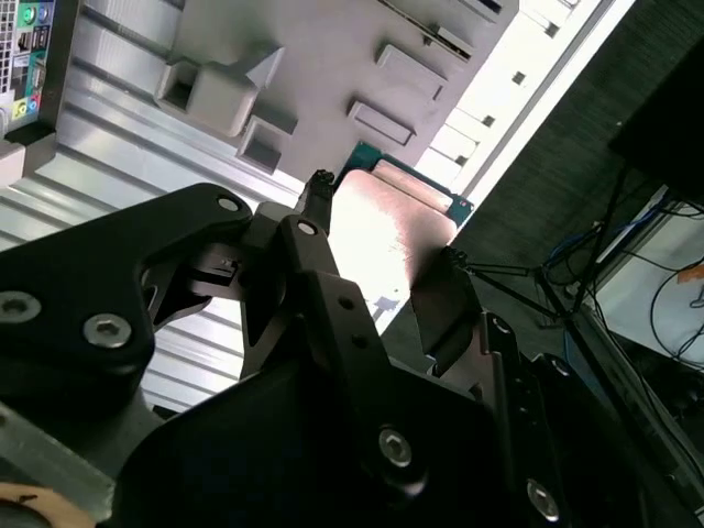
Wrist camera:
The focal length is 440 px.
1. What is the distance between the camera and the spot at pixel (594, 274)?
Approx. 1.239 m
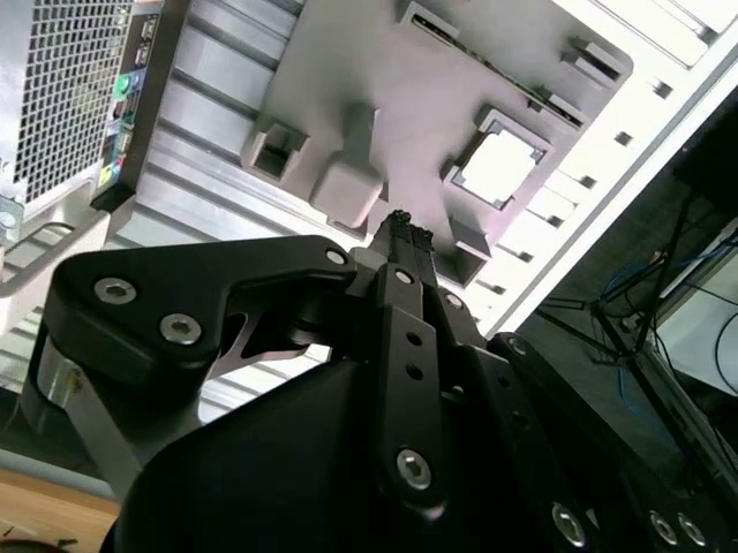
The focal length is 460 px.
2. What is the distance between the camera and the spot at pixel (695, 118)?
Approx. 0.336 m
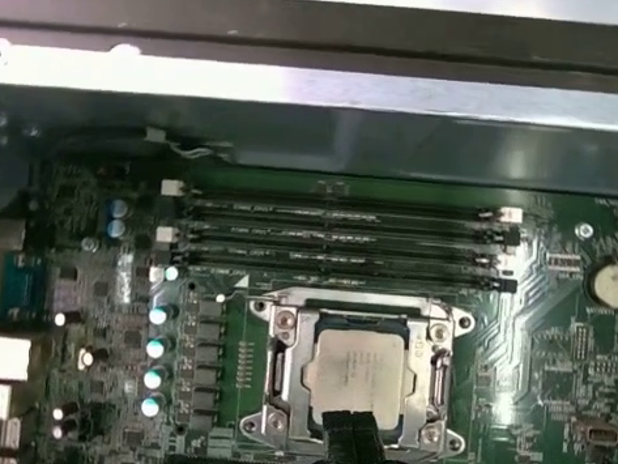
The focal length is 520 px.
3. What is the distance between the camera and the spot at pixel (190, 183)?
Approx. 0.233 m
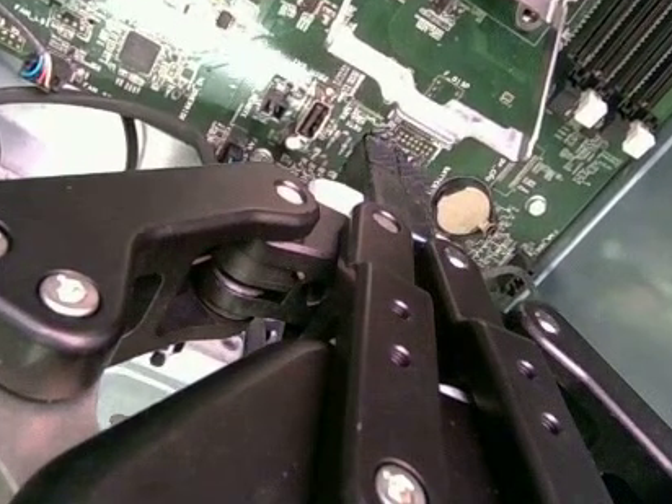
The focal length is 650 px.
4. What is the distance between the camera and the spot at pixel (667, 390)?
Approx. 0.177 m
